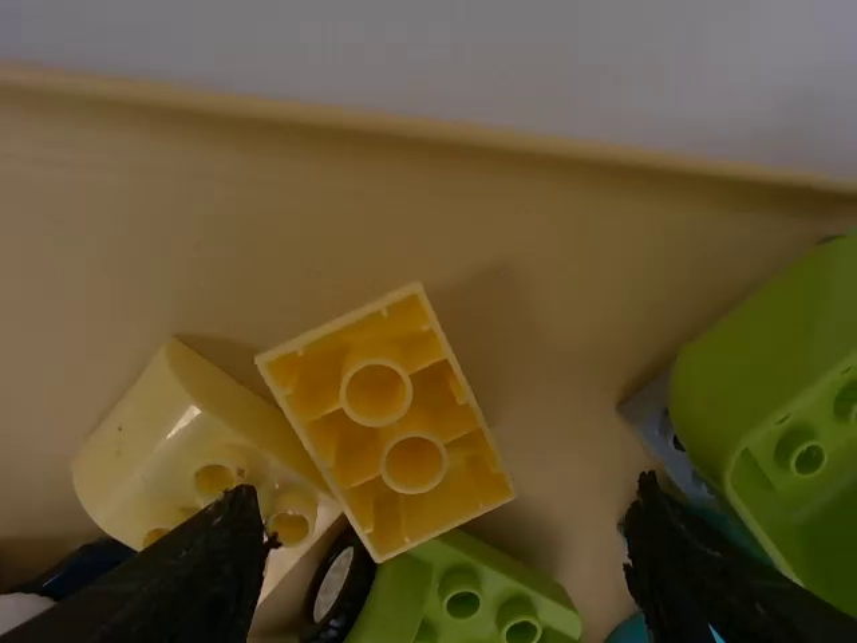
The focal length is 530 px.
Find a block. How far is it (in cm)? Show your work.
Pixel: (370, 387)
Edges: (337, 320), (438, 534)
Apparent size = √((438 - 337)² + (534 - 320)²) = 237 px
True size ≈ 4.8 cm
Distance = focal length × true size / apparent size = 530 × 4.8 / 237 = 10.7 cm
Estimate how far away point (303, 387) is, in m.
0.100
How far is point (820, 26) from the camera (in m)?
0.114
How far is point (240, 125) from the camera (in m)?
0.104
